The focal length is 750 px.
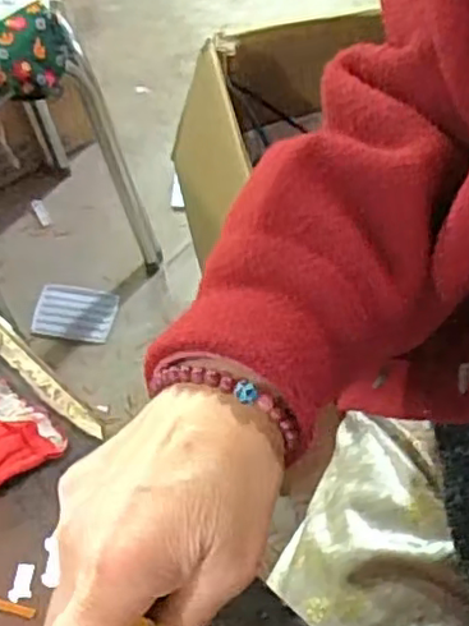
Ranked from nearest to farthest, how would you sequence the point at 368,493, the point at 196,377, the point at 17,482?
the point at 196,377 < the point at 17,482 < the point at 368,493

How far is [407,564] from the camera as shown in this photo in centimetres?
43.6

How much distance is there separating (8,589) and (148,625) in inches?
4.66

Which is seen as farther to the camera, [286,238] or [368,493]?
[368,493]

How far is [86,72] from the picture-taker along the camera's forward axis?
1.03 meters

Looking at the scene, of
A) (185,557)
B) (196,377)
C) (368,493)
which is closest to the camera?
(185,557)

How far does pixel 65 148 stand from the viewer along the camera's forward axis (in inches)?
58.97

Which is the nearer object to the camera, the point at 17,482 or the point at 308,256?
the point at 308,256

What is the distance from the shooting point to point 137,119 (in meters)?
1.58

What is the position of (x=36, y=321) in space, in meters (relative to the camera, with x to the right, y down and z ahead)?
(-0.325, 0.021, 1.288)

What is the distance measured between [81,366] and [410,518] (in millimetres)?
877

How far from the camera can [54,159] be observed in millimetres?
1494

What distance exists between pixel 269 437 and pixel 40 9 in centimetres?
85.4

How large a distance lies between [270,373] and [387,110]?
0.14m

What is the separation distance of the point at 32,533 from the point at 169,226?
1.12 meters

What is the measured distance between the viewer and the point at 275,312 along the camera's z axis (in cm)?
27.2

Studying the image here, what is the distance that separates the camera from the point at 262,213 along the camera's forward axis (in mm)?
290

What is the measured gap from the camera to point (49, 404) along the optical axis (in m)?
0.38

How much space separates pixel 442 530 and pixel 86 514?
0.27 m

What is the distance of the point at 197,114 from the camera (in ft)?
3.03

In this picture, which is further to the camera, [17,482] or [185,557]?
[17,482]

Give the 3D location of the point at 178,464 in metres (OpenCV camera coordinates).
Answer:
(-0.018, 0.051, 0.247)

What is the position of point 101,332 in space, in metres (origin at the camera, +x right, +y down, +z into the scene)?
(-0.220, 0.039, 1.294)
